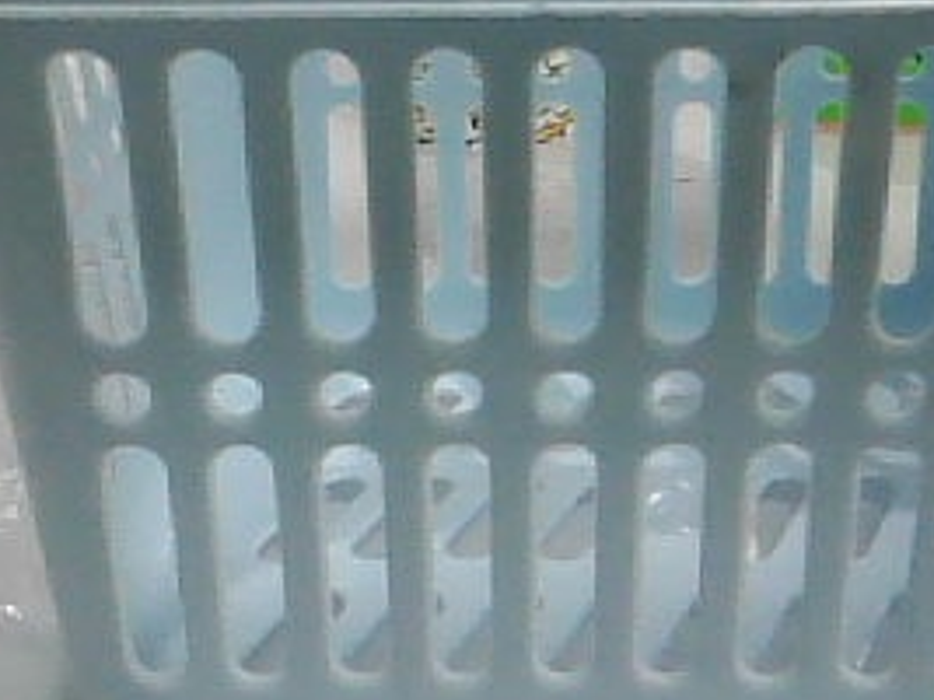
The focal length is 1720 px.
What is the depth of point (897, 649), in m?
0.32
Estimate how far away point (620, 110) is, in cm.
27.2
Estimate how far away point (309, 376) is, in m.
0.29
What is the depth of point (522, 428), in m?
0.30
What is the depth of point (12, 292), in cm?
29.3
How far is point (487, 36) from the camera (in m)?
0.27
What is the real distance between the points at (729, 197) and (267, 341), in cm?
8.1
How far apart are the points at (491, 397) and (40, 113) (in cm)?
8.8
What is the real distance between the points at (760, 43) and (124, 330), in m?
0.12
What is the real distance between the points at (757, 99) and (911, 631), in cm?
11.1
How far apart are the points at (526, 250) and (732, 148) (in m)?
0.04
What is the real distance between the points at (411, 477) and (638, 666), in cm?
5.9
